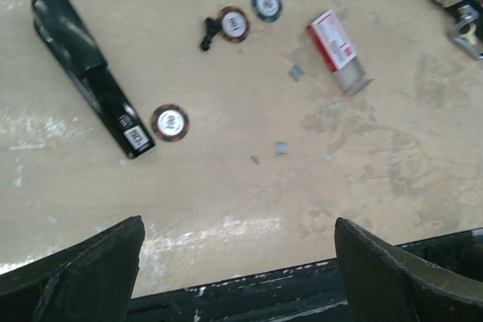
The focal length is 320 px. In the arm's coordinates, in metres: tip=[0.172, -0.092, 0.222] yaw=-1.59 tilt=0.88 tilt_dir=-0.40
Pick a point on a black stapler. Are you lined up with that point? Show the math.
Black stapler: at (64, 33)
Spot straight below the gripper: (163, 184)
Gap right in the image ≈ -0.082 m
Gap up in the image ≈ 0.121 m
Image right, in the arm's axes = (cos(yaw), sin(yaw)) = (cos(-1.59), sin(-1.59)) = (-0.019, -1.000)
Image up, in the arm's axes = (-sin(yaw), cos(yaw)) = (1.000, -0.019)
Move = gap right × image right + gap up × image up = -0.082 × (-0.019, -1.000) + 0.121 × (1.000, -0.019) = (0.123, 0.080) m
Goal = tip + move = (0.172, -0.092) + (0.123, 0.080) = (0.295, -0.012) m
Length of the move = √(0.123² + 0.080²) = 0.147 m
Lined up (within 0.02 m)? 0.147 ≥ 0.02, so no
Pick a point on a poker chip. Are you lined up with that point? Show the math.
Poker chip: at (168, 120)
Spot straight below the gripper: (163, 184)
Gap right in the image ≈ 0.005 m
Gap up in the image ≈ 0.068 m
Image right, in the arm's axes = (cos(yaw), sin(yaw)) = (cos(-1.59), sin(-1.59)) = (-0.019, -1.000)
Image up, in the arm's axes = (-sin(yaw), cos(yaw)) = (1.000, -0.019)
Move = gap right × image right + gap up × image up = 0.005 × (-0.019, -1.000) + 0.068 × (1.000, -0.019) = (0.068, -0.006) m
Goal = tip + move = (0.172, -0.092) + (0.068, -0.006) = (0.240, -0.098) m
Length of the move = √(0.068² + (-0.006)²) = 0.068 m
Lined up (within 0.02 m)? 0.068 ≥ 0.02, so no
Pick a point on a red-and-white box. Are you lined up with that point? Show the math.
Red-and-white box: at (325, 31)
Spot straight below the gripper: (163, 184)
Gap right in the image ≈ 0.194 m
Gap up in the image ≈ 0.186 m
Image right, in the arm's axes = (cos(yaw), sin(yaw)) = (cos(-1.59), sin(-1.59)) = (-0.019, -1.000)
Image up, in the arm's axes = (-sin(yaw), cos(yaw)) = (1.000, -0.019)
Move = gap right × image right + gap up × image up = 0.194 × (-0.019, -1.000) + 0.186 × (1.000, -0.019) = (0.182, -0.198) m
Goal = tip + move = (0.172, -0.092) + (0.182, -0.198) = (0.354, -0.290) m
Length of the move = √(0.182² + (-0.198)²) = 0.269 m
Lined up (within 0.02 m)? 0.269 ≥ 0.02, so no
